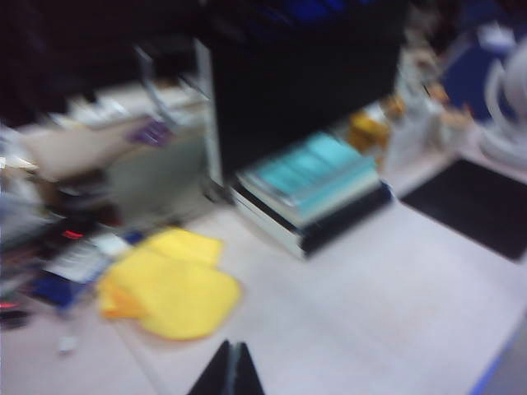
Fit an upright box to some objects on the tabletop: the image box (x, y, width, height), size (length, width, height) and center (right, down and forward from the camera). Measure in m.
1. yellow cloth: [97, 229, 143, 111]; [0.217, 0.203, 0.063]; [-0.139, 0.128, 0.642] m

